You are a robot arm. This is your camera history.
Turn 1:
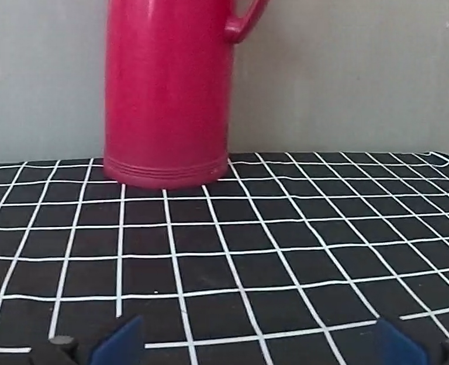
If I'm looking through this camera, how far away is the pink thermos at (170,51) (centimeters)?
37.9

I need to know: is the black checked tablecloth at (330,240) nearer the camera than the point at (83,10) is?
yes

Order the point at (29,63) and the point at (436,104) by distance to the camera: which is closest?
point at (29,63)

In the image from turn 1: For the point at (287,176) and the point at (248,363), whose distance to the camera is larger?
point at (287,176)

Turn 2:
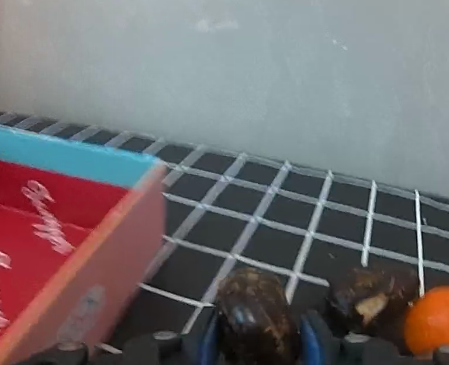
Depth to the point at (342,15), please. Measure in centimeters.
35.7

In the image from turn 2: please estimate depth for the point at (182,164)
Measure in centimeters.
37.2

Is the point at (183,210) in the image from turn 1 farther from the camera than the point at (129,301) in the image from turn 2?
yes

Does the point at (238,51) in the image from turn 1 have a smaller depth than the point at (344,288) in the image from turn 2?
no

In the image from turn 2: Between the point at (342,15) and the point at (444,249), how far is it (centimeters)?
21.7

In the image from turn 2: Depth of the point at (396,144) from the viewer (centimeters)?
38.3

